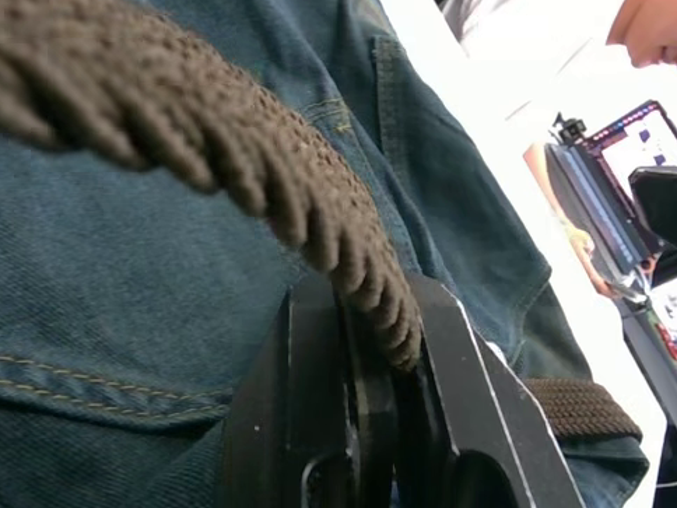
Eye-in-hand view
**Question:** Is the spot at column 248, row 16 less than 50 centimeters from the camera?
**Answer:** Yes

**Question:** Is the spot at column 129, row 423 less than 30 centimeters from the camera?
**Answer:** Yes

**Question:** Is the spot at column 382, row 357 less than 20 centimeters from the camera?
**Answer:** Yes

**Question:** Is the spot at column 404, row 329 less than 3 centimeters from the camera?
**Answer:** No

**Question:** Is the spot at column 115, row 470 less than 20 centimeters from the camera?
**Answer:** Yes

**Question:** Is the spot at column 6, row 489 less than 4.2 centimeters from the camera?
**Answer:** No

